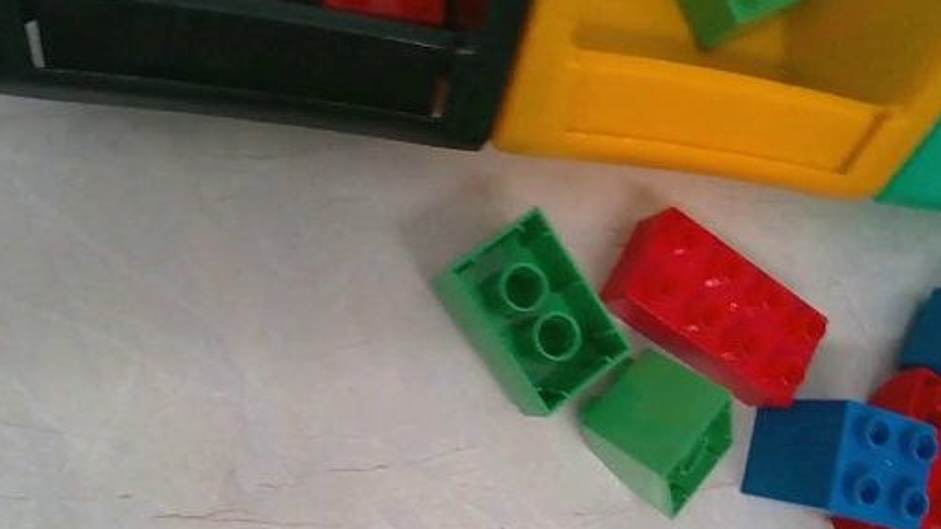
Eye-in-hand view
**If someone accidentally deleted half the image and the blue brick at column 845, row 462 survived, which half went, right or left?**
left

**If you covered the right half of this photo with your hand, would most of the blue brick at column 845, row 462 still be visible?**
no

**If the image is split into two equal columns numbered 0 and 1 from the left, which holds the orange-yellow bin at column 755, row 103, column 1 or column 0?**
column 1

